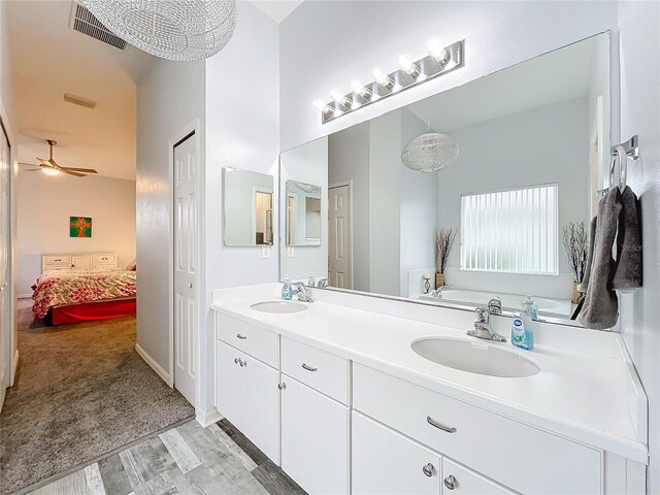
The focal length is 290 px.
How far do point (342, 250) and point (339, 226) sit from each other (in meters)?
0.17

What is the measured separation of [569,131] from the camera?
1155 millimetres

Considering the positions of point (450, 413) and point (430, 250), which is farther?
point (430, 250)

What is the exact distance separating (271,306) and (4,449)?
1.72 metres

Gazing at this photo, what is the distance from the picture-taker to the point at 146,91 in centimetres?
295

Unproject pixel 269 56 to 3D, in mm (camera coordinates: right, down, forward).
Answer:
(-480, -1522, 2311)

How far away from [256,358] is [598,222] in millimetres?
1534

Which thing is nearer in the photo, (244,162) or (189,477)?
(189,477)

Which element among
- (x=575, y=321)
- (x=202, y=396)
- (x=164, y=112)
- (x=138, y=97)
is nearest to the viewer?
(x=575, y=321)

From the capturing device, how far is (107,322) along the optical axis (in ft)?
14.8

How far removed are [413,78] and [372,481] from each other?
1841 mm

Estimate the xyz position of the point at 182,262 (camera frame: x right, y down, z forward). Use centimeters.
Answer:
(-117, 12, 230)

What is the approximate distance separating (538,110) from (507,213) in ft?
1.44

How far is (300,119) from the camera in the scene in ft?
7.24

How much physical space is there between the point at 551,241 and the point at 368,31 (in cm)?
155

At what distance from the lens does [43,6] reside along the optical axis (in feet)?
7.18

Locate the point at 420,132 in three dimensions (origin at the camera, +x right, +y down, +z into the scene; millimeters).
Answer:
(483, -615, 1553)

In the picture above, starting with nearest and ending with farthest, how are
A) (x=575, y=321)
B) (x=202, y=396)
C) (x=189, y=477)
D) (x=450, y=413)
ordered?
(x=450, y=413)
(x=575, y=321)
(x=189, y=477)
(x=202, y=396)

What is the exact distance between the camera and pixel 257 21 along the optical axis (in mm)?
2221

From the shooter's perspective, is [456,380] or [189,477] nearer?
[456,380]

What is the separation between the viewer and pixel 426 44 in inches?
57.9

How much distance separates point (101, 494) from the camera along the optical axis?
1410 millimetres

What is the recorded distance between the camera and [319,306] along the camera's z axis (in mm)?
1942
